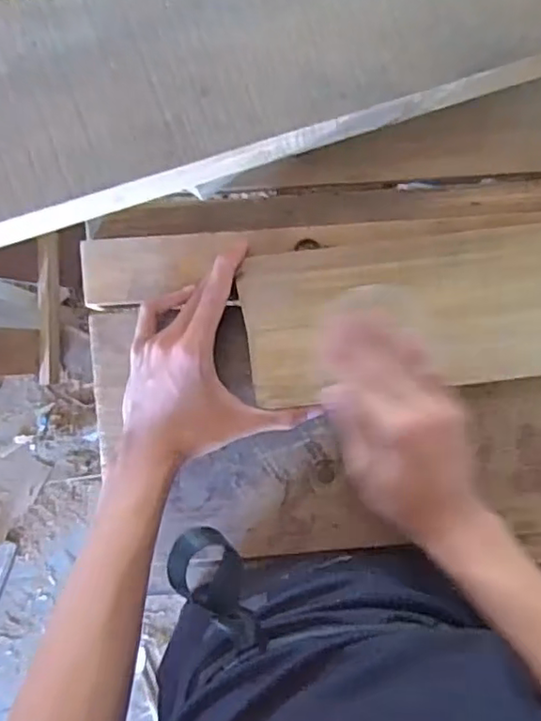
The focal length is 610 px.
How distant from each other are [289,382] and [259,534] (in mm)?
131

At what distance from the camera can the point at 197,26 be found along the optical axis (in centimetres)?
42.5

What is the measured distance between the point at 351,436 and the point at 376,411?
0.027 meters

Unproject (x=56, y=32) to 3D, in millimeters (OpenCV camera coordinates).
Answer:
(-141, -221, 435)

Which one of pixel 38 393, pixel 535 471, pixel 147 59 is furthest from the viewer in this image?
pixel 38 393

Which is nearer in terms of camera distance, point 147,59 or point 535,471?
point 147,59

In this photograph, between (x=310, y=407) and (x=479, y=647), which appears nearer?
(x=479, y=647)

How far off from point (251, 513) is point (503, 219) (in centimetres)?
31.2

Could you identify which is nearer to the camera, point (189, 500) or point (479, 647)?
point (479, 647)

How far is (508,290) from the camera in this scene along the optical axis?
44.3 cm

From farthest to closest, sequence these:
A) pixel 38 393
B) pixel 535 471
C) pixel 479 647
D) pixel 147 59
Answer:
1. pixel 38 393
2. pixel 535 471
3. pixel 147 59
4. pixel 479 647

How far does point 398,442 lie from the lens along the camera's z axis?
1.300ft

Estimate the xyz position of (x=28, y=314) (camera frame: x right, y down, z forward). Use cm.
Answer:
(-53.4, -9.9, 143.2)

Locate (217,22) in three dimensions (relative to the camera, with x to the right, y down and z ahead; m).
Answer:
(-0.033, -0.228, 0.424)

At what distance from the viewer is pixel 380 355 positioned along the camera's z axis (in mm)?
431

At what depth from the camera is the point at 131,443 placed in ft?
1.480

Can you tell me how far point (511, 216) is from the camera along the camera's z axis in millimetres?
477

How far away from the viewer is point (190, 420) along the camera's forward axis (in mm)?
446

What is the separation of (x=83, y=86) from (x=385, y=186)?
0.242 metres

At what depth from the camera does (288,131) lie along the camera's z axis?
0.423m

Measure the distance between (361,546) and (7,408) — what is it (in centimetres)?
112.9

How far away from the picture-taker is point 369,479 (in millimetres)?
412

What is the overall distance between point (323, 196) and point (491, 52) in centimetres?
16.8
